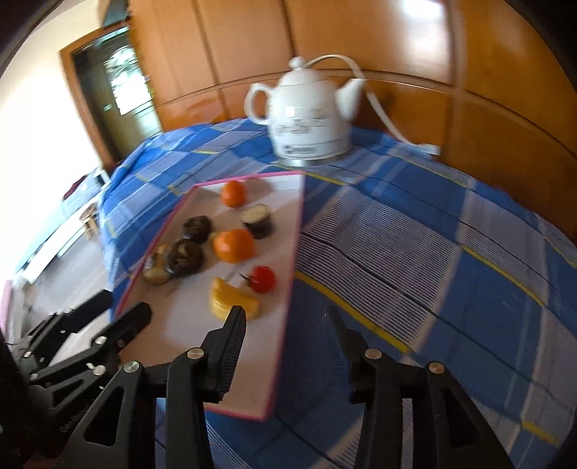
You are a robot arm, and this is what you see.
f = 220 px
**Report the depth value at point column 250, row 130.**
0.578 metres

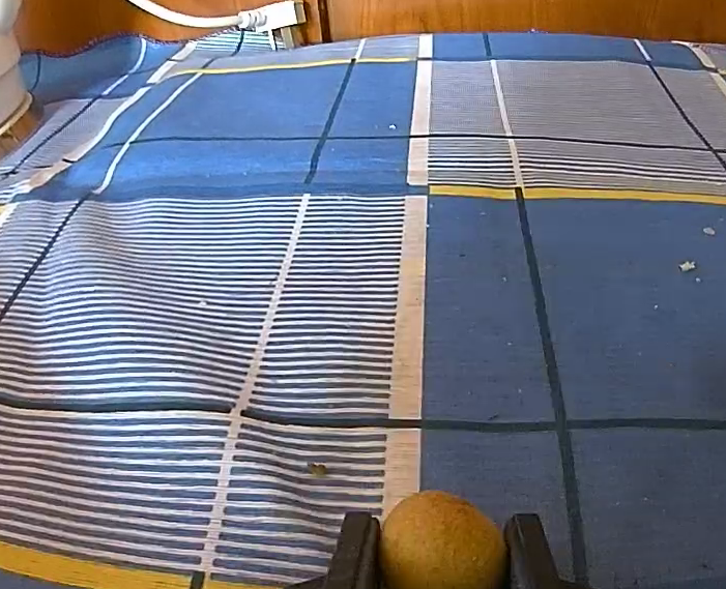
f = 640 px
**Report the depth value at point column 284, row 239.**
0.212 metres

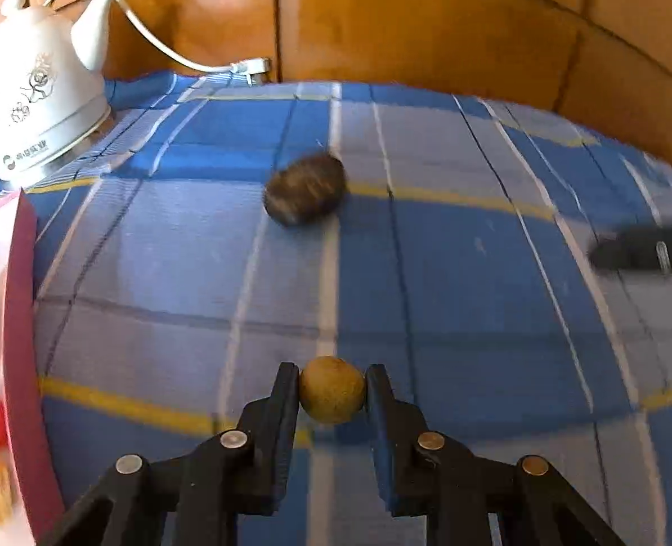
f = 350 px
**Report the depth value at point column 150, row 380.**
0.125 metres

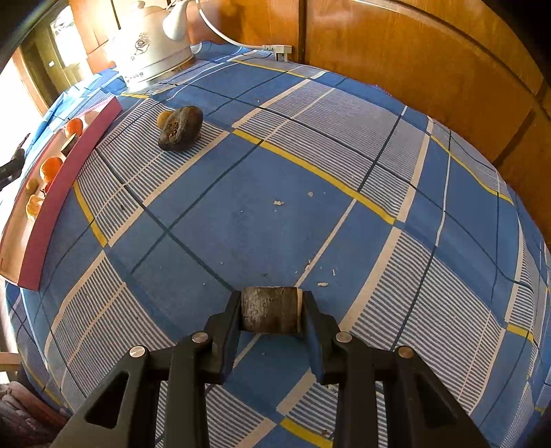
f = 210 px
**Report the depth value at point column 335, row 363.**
0.067 metres

